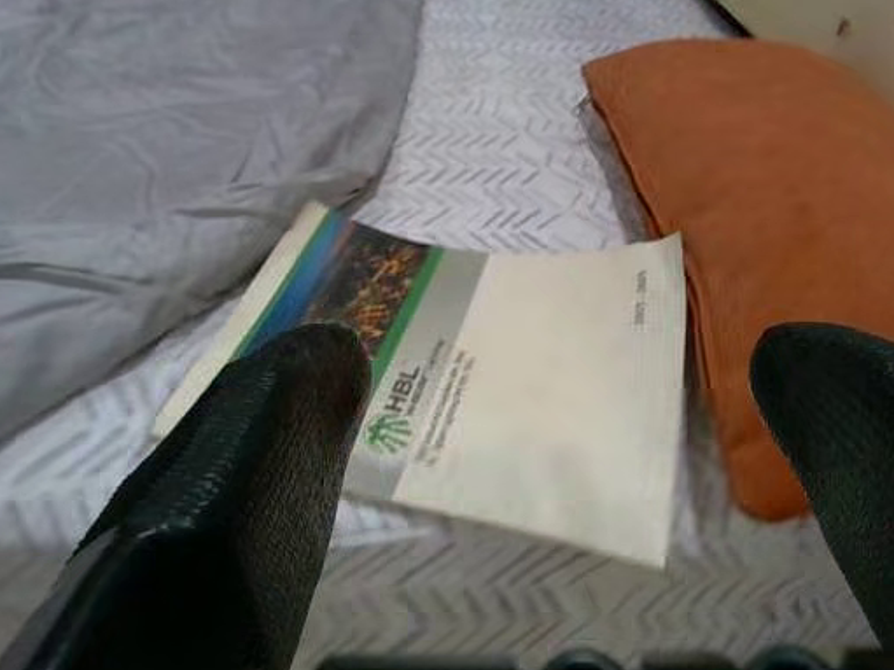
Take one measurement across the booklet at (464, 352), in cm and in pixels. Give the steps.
Physical span ≈ 27.9 cm
Edge pixels: (242, 300), (681, 404)
Span in pixels = √((681 - 242)² + (404 - 300)²) = 451 px
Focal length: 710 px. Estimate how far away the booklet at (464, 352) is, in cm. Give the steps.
Distance = focal length · physical span / span in pixels = 710 · 27.9 / 451 = 43.9 cm
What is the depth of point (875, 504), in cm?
7.6
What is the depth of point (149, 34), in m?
0.734
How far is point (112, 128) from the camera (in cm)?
59.3
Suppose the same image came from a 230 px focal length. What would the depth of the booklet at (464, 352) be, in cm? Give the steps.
Distance = focal length · physical span / span in pixels = 230 · 27.9 / 451 = 14.2 cm
